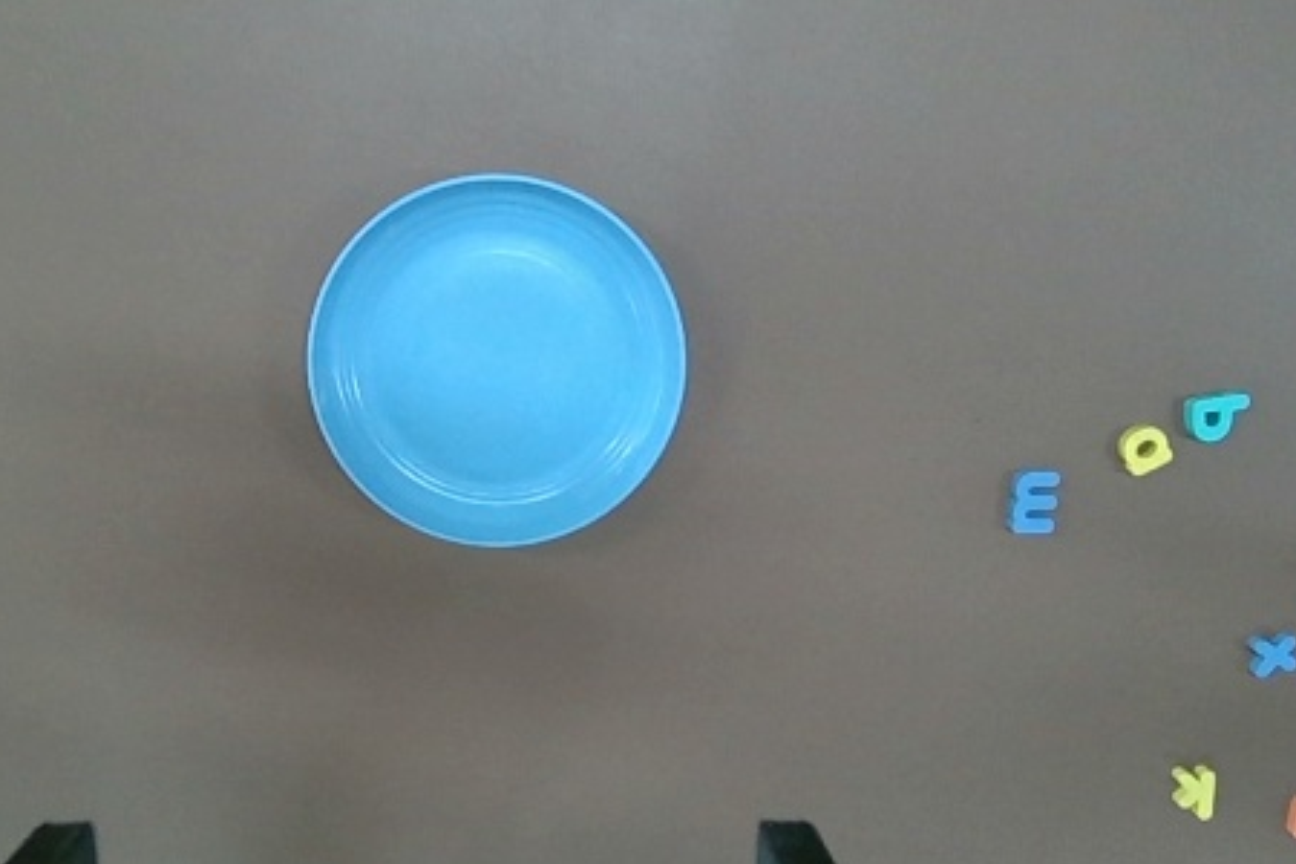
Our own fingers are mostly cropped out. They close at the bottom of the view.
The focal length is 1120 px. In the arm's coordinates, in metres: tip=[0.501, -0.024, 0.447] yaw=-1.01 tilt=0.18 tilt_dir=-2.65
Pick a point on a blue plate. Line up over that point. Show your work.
Blue plate: pixel (496, 341)
Going straight down, the gripper lands at: (490, 322)
Gap right in the picture ≈ 0.003 m
Gap up in the picture ≈ -0.010 m
Picture right, in the arm's axes = (cos(yaw), sin(yaw)) = (cos(-1.01), sin(-1.01)) = (0.532, -0.847)
Picture up, in the arm's axes = (-sin(yaw), cos(yaw)) = (0.847, 0.532)
Move = gap right × picture right + gap up × picture up = 0.003 × (0.532, -0.847) + (-0.010) × (0.847, 0.532) = (-0.007, -0.008) m
New position = tip + move = (0.501, -0.024) + (-0.007, -0.008) = (0.494, -0.032) m
Length of the move = √((-0.007)² + (-0.008)²) = 0.011 m
Lined up already (within 0.02 m)? 0.011 < 0.02, so yes
